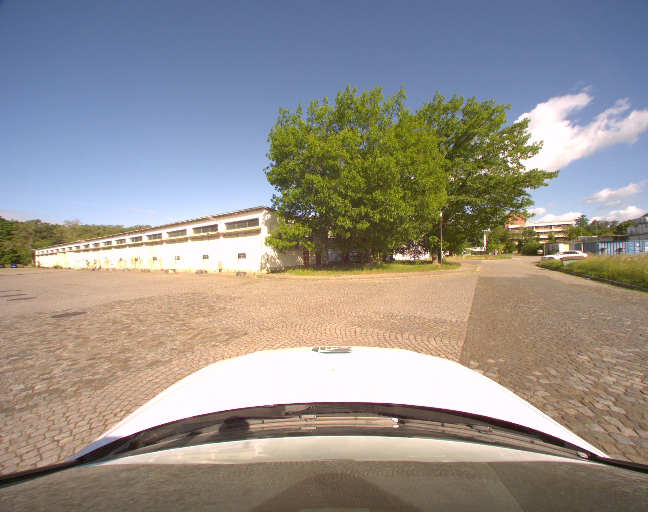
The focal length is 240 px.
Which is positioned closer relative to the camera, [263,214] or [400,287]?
[400,287]

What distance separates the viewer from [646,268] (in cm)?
1139

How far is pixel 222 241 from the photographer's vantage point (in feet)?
78.2

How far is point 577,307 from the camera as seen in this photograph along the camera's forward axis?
6.66m

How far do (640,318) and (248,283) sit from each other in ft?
48.8

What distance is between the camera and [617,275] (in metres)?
12.7

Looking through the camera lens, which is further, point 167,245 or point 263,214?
point 167,245

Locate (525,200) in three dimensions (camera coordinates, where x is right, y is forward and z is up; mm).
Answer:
(16937, 20888, 4562)

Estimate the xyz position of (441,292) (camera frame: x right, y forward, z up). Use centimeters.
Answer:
(443, 949, -146)

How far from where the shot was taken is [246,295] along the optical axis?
978cm

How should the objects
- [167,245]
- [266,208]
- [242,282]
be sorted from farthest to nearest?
[167,245]
[266,208]
[242,282]

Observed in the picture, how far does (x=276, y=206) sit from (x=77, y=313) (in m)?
13.5

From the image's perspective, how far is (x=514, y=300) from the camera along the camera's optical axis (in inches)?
300

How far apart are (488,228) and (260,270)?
24.5 m

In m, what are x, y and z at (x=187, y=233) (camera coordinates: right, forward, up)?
(-15.93, 27.34, 2.31)

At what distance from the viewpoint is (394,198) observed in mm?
14093

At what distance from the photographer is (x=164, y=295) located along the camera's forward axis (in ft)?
34.1

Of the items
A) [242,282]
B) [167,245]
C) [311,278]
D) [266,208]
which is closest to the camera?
[242,282]

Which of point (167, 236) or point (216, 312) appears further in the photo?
point (167, 236)

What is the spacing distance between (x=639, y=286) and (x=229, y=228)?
90.2ft

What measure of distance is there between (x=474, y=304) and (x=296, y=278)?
11.5m

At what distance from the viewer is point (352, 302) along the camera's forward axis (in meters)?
7.78

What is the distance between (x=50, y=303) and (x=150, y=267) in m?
27.5
